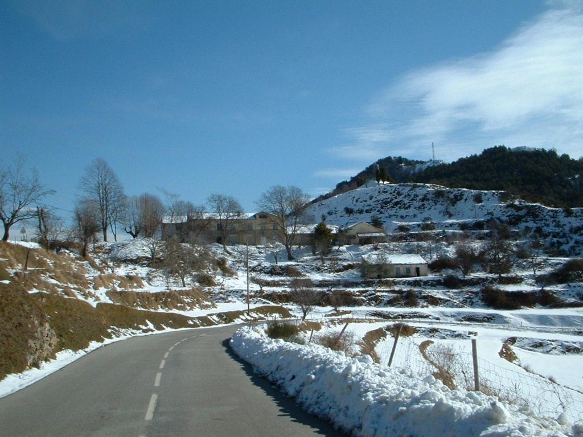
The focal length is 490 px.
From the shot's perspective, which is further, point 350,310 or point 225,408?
point 350,310

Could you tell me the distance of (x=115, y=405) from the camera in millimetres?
8805

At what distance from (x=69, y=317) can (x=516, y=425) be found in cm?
2033

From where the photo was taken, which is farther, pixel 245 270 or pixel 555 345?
pixel 245 270

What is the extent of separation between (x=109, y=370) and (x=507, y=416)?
1145 centimetres

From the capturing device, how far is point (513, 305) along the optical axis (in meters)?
54.4

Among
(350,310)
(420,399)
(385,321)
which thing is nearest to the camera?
(420,399)

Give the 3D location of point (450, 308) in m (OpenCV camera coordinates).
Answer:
(18.24, 10.31, 55.94)

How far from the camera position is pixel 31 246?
43875mm

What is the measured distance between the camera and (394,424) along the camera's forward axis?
6.32 metres

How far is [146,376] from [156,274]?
54282 millimetres

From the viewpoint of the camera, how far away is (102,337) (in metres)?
24.8

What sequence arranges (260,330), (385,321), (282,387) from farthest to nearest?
1. (385,321)
2. (260,330)
3. (282,387)

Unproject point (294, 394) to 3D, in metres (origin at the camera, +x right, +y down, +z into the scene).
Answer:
(0.06, 3.50, 9.66)

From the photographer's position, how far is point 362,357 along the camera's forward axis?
10695mm

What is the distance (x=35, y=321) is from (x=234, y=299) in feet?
151

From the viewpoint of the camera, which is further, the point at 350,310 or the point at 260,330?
the point at 350,310

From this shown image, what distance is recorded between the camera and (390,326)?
37469mm

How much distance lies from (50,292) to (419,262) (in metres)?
54.8

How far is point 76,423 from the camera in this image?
7.56m

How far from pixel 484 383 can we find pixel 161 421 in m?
8.65

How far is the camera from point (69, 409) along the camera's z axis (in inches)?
336

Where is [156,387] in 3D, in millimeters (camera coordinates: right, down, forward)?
(-2989, 3747, 10797)
